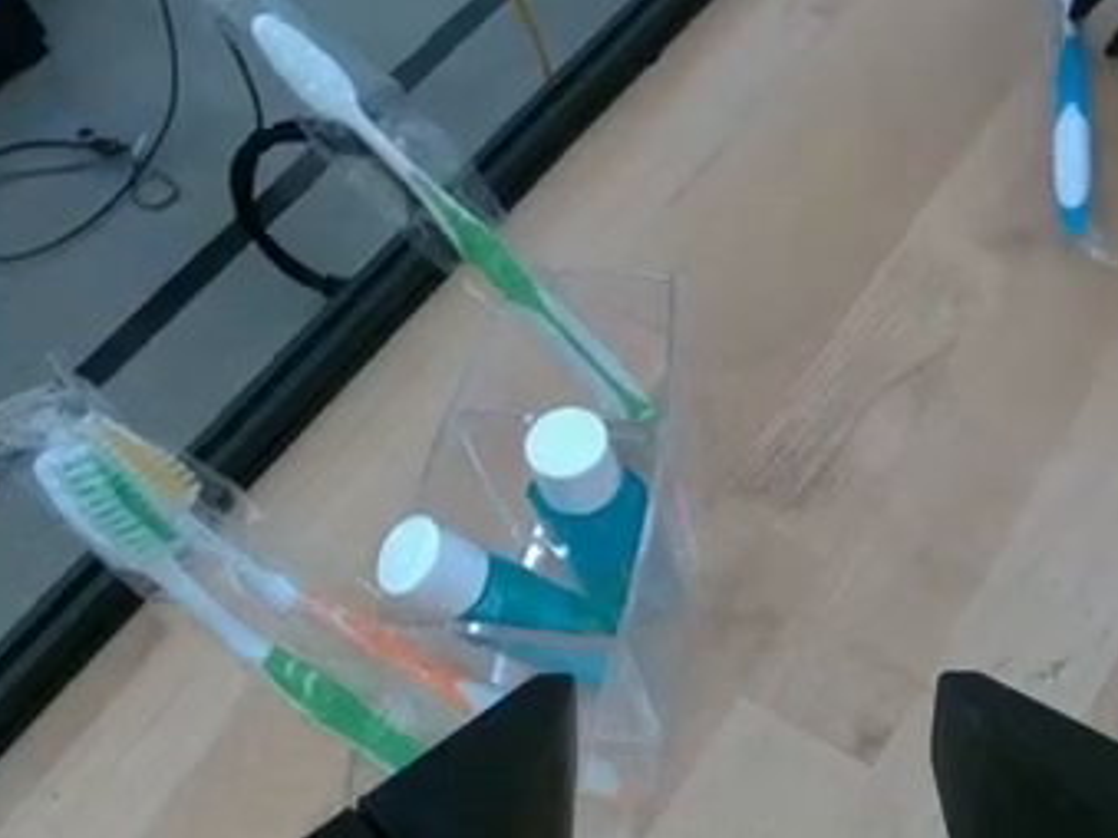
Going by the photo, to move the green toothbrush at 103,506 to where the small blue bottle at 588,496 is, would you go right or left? Right.
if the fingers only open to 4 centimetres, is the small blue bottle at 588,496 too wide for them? No.
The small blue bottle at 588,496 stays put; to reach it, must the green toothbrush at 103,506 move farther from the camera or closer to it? Farther.
